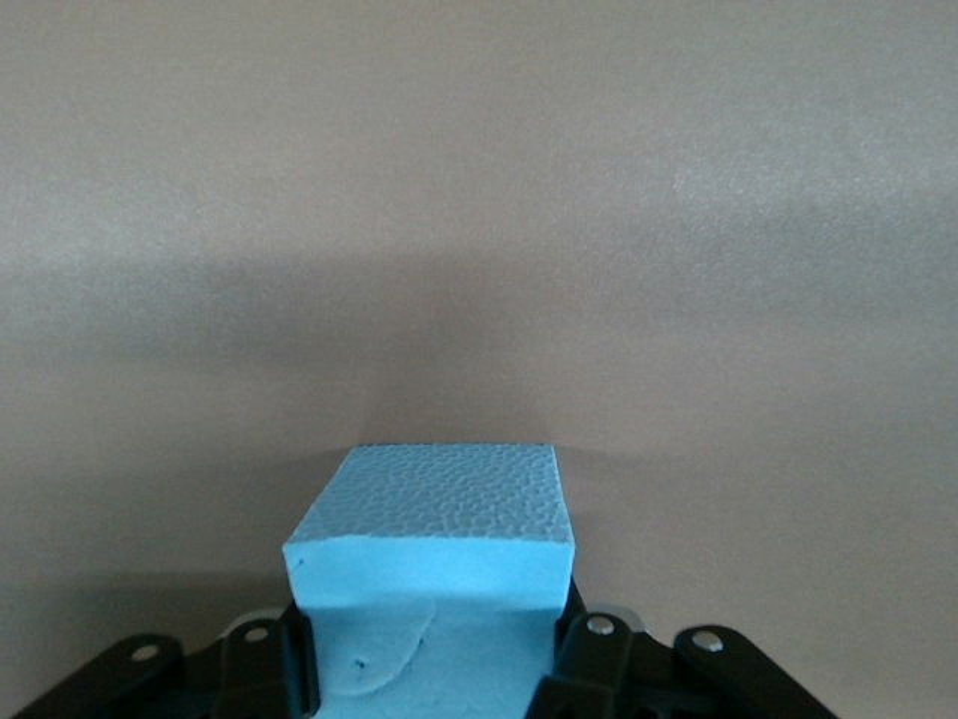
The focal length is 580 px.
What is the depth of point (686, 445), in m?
0.169
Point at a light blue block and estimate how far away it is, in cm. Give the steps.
Pixel: (430, 554)
Edge pixels: (291, 581), (569, 581)
Size in the image = 569 - 291 = 278 px
Actual size ~ 5.8 cm
Depth = focal length * actual size / size in the image = 580 * 5.8 / 278 = 12.1 cm
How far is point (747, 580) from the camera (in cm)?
17.6
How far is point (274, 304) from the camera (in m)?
0.166
